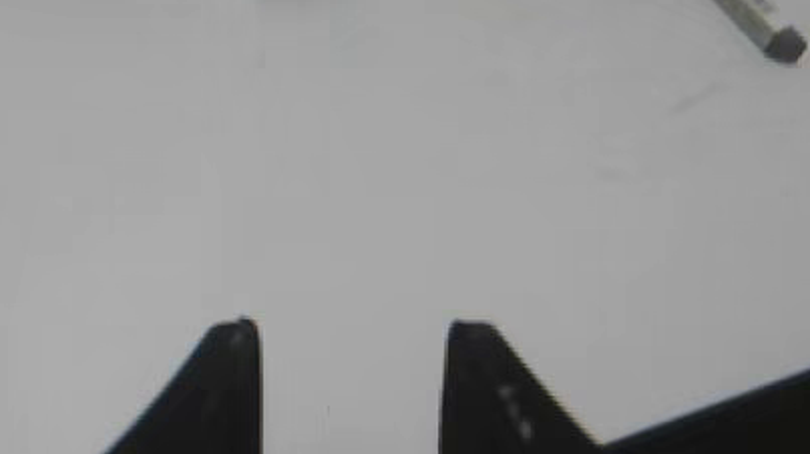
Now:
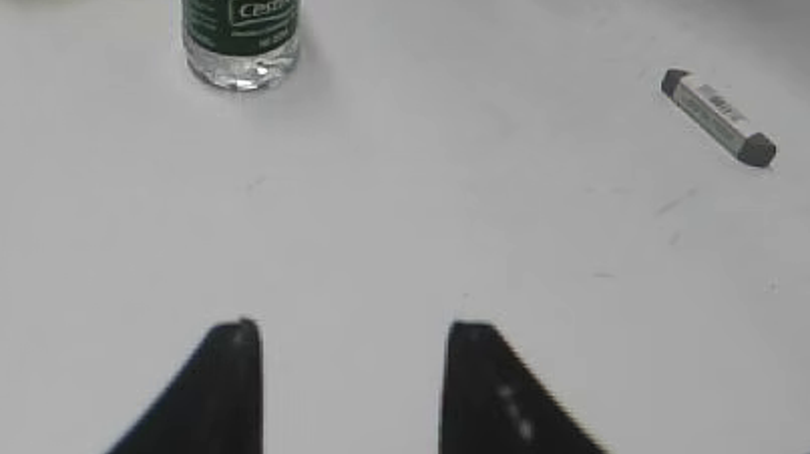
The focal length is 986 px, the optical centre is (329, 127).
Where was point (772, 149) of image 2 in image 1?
[802, 45]
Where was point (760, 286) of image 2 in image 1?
[777, 184]
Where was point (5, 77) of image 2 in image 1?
out of view
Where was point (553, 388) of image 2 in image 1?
[557, 285]
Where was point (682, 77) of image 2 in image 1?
out of view
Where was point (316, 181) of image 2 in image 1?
[322, 63]
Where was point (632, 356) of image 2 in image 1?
[639, 254]
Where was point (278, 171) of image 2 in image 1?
[283, 51]
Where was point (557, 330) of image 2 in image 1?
[565, 225]
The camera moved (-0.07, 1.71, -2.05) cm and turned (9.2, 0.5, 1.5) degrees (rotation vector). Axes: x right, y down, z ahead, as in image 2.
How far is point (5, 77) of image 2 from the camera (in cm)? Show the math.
In image 1: out of view, so can't triangulate
Depth ≈ 49.6 cm
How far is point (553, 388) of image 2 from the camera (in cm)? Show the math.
In image 1: (557, 285)
Lens distortion: small
Without the rotation = (557, 285) rotated by (-9.2, -0.5, -1.5) degrees = (563, 446)
Disparity in y = 446 - 388 = 58 px
Pixels from centre = 446 - 127 = 319 px
Depth = (focal length · move down - pixels from centre · move ahead) / disparity = (986 · 1.71 - 319 · (-2.05)) / 58 = (1686.06 - (-653.95)) / 58 = 2340.01 / 58 = 40.3 cm
